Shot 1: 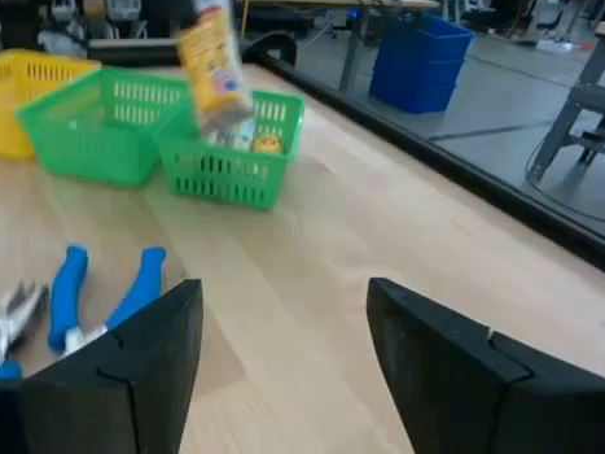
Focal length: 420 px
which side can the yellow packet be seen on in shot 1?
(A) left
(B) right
(A) left
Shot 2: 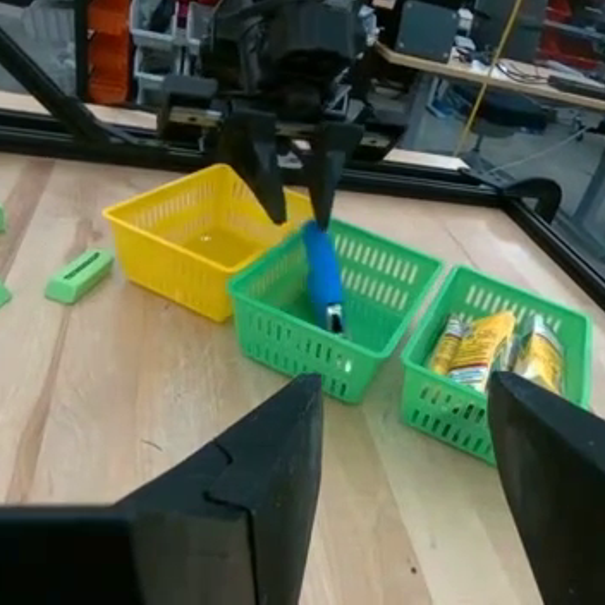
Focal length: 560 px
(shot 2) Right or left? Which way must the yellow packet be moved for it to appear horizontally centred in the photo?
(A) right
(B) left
(B) left
